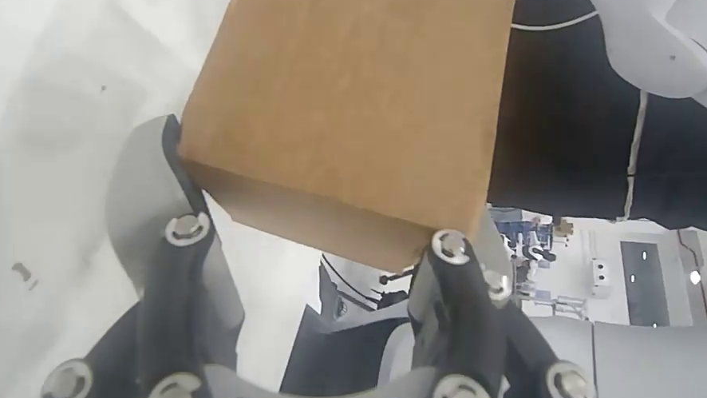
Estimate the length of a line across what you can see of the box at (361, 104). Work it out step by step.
Real size ≈ 8.0 cm
Opposite edges: (202, 67), (495, 136)
Apparent size = √((495 − 202)² + (136 − 67)²) = 301 px
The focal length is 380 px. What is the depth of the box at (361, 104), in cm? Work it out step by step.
Depth = focal length × real size / apparent size = 380 × 8.0 / 301 = 10.1 cm
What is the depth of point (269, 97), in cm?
10.0
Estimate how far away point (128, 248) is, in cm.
8.5
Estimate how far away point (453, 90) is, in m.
0.101
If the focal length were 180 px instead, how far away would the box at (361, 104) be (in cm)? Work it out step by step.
Depth = focal length × real size / apparent size = 180 × 8.0 / 301 = 4.8 cm
